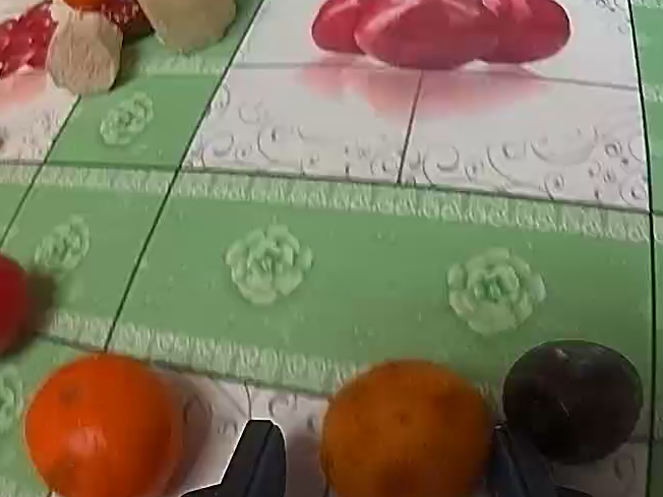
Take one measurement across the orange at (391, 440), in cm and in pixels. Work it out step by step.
True size: about 3.1 cm
Edges: (321, 428), (488, 459)
Apparent size = sqrt((488 - 321)^2 + (459 - 428)^2) = 170 px
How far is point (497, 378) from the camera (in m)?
0.135
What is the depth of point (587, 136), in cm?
16.6
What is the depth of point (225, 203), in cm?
17.0
